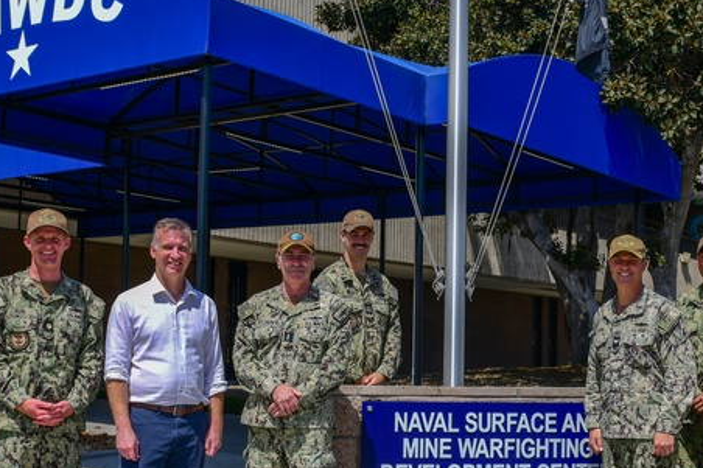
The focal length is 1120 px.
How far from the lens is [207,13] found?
757 centimetres

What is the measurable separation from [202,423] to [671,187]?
880 cm

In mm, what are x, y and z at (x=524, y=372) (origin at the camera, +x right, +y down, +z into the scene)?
(4038, 3222, 25679)

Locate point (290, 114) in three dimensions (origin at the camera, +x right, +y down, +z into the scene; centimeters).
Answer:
(-53, -105, 995)

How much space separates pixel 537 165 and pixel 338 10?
1072 cm

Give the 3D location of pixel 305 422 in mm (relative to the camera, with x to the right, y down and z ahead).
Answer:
(-236, 975, 5756)

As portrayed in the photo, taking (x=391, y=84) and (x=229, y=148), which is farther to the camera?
(x=229, y=148)

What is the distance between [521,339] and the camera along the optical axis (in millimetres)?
39982

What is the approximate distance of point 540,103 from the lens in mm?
10617

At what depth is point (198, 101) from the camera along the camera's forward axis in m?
10.8

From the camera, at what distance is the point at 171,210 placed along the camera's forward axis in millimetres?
18008

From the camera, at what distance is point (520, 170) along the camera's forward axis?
13.5m

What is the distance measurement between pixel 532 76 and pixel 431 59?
8.21 meters

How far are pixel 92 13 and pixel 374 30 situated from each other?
1278 centimetres

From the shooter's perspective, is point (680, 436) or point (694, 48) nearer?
point (680, 436)

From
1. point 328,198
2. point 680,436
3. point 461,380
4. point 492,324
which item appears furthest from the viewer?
point 492,324

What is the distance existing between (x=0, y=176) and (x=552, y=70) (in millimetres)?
7639

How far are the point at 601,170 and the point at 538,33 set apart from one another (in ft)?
17.9

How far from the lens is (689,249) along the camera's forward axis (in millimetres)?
39044

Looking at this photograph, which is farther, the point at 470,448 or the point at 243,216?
the point at 243,216

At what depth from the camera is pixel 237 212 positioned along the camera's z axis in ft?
59.0

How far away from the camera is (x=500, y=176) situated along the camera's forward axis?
13993mm

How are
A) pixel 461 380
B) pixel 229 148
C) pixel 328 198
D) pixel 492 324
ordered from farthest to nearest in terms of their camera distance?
pixel 492 324 → pixel 328 198 → pixel 229 148 → pixel 461 380
